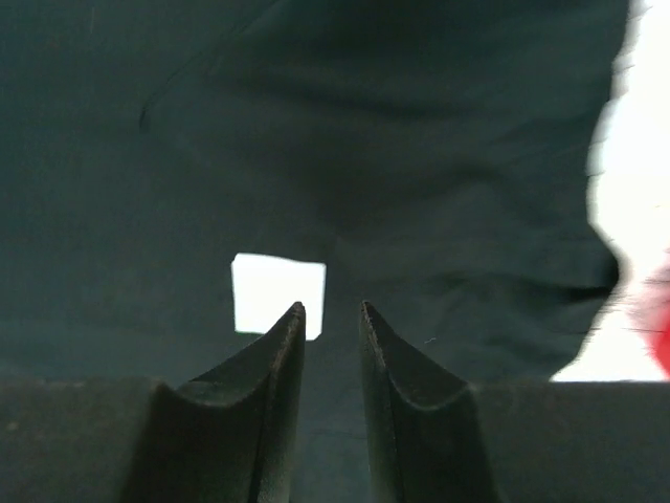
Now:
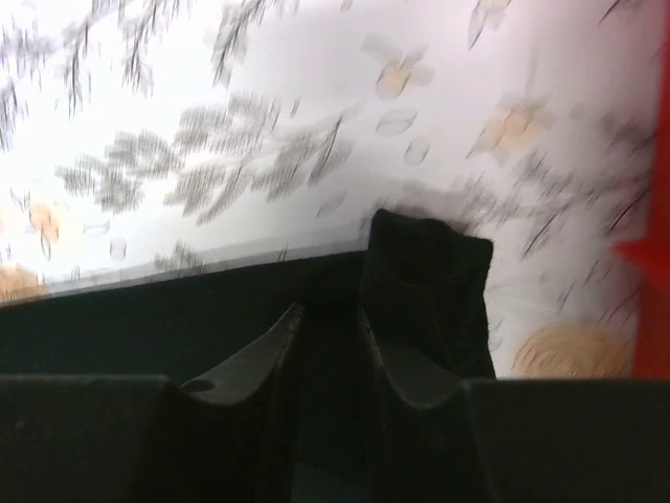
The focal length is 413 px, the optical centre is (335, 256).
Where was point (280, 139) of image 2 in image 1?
out of view
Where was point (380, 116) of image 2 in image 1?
out of view
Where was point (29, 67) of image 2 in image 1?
out of view
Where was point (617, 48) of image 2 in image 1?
out of view
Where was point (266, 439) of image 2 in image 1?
on the gripper
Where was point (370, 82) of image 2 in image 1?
out of view
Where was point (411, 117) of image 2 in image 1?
out of view
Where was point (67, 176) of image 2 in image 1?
out of view
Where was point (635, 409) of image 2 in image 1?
on the gripper
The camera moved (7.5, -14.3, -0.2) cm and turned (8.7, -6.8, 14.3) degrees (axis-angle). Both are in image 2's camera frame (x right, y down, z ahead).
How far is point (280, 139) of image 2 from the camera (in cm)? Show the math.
In image 1: out of view, so can't triangulate
Depth by eye ≈ 13.5 cm
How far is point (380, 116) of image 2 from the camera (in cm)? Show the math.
In image 1: out of view, so can't triangulate
Depth by eye ≈ 12.9 cm
